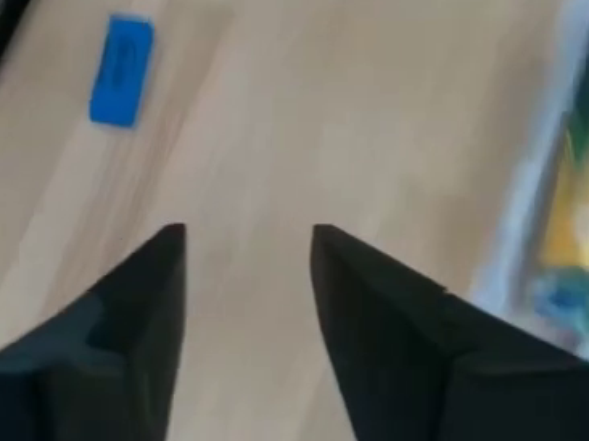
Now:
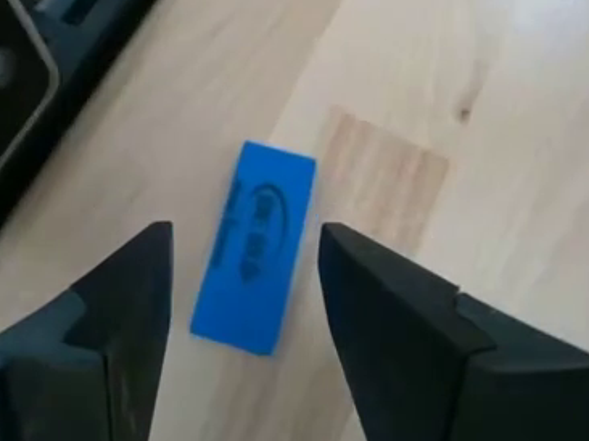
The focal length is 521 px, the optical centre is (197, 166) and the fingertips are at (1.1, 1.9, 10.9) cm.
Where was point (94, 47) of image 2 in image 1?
out of view
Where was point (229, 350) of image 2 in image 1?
[110, 127]
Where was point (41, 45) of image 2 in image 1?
out of view
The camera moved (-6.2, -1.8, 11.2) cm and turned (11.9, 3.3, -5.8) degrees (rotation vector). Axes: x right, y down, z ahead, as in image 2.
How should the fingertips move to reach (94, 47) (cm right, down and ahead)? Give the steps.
In image 1: out of view, so can't triangulate
Estimated depth ~ 14.9 cm
Right of the camera = (x - centre x) * depth / focal length = (94 - 197) * 14.9 / 521 = -2.9 cm
Down from the camera = (y - centre y) * depth / focal length = (47 - 166) * 14.9 / 521 = -3.4 cm
From the fingertips = (right, down, depth) - fingertips = (-2.9, -3.4, 14.9) - (1.1, 1.9, 10.9) = (-4.0, -5.3, 4.0) cm
Between the fingers? no
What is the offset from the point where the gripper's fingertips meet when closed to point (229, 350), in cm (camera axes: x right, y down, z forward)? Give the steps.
In image 1: (110, 127)
Lens distortion: small
Corrected for the turn = (110, 127) rotated by (-11.9, -3.3, 5.8) degrees = (77, 225)
Shift in x = 77 - 229 = -152 px
Pixels from centre = 77 - 197 = -120 px
Depth = (focal length * move right - pixels from centre * move ahead) / shift = (521 * (-6.2) - (-120) * 11.2) / (-152) = (-3230.2 - (-1344)) / (-152) = -1886.2 / (-152) = 12.4 cm
Right of the camera = (x - centre x) * depth / focal length = (229 - 197) * 12.4 / 521 = 0.8 cm
Down from the camera = (y - centre y) * depth / focal length = (350 - 166) * 12.4 / 521 = 4.4 cm
From the fingertips = (right, down, depth) - fingertips = (0.8, 4.4, 12.4) - (1.1, 1.9, 10.9) = (-0.3, 2.5, 1.5) cm
Between the fingers? no
